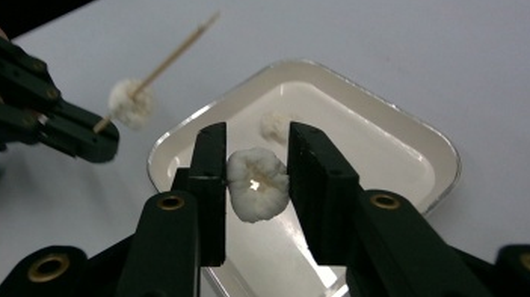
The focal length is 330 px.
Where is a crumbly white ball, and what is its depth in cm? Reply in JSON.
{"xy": [255, 169], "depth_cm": 9.4}
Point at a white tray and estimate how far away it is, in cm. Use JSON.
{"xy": [400, 154], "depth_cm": 20.8}
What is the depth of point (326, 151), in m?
0.082
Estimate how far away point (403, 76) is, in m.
0.256
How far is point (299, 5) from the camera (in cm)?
36.7
